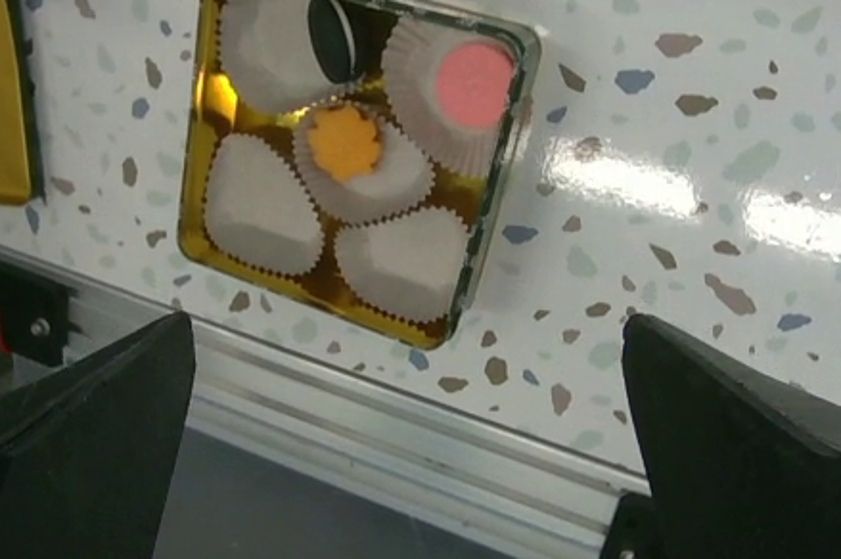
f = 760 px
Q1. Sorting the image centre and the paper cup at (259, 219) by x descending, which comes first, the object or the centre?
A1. The centre

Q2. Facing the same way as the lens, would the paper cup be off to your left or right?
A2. Left

